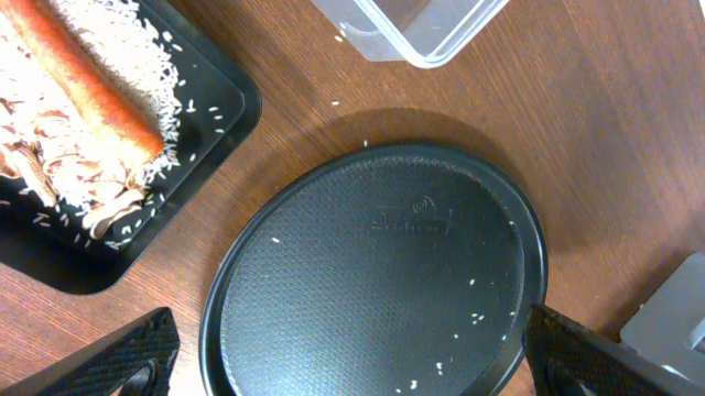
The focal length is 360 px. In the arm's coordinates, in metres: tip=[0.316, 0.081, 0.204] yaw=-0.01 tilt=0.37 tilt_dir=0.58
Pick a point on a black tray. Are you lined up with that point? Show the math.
Black tray: at (79, 268)
Where the gripper would land: (272, 176)
Error right in the image ~ -0.141 m
Error up in the image ~ -0.060 m
Image right, in the arm's axes = (cos(yaw), sin(yaw)) = (cos(-0.01), sin(-0.01)) = (1.000, -0.010)
Image up, in the arm's axes = (-sin(yaw), cos(yaw)) = (0.010, 1.000)
Move = error right * image right + error up * image up = -0.141 * (1.000, -0.010) + (-0.060) * (0.010, 1.000) = (-0.142, -0.059) m
Target = tip + move = (0.316, 0.081) + (-0.142, -0.059) = (0.174, 0.022) m
Length of the move = sqrt((-0.142)**2 + (-0.059)**2) = 0.154 m
Lined up (within 0.02 m)? 0.154 >= 0.02, so no
